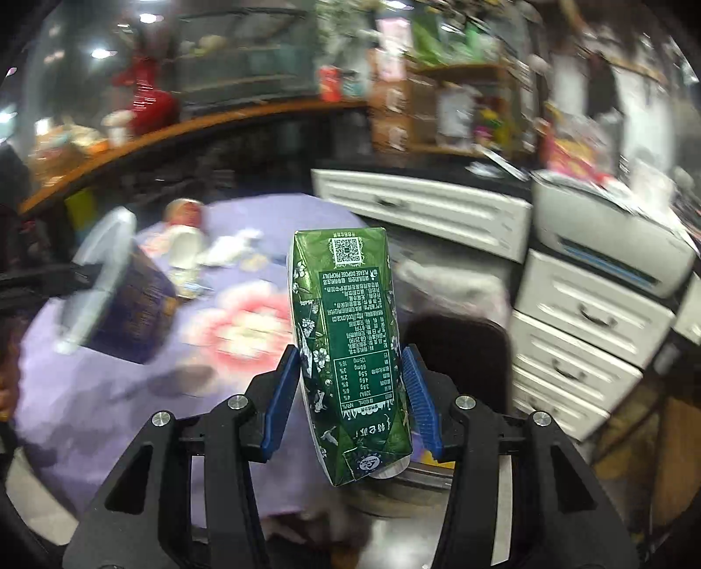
- d(the green drink carton at x=348, y=333, the spot at pixel x=497, y=320) (centimetres): 64
- front-most of the green drink carton at x=348, y=333, the spot at pixel x=495, y=445: spot at pixel x=495, y=445
- proximity winner the spot at pixel x=184, y=431 vs the spot at pixel x=309, y=184: spot at pixel x=184, y=431
- lens-to-spot at pixel x=497, y=320 distance (centimetres): 62
- deeper object, the spot at pixel x=462, y=223 vs the spot at pixel x=338, y=237: spot at pixel x=462, y=223
- the spot at pixel x=560, y=183 depth from viewpoint (centimetres): 38
